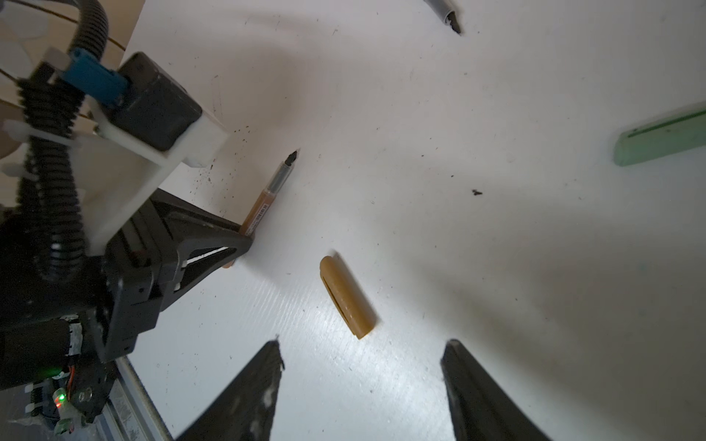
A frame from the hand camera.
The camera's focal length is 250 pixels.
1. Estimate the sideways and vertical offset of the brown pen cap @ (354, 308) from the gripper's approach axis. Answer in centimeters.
left 0.4, down 4.1
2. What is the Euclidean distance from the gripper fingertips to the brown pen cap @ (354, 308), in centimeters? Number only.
7.5
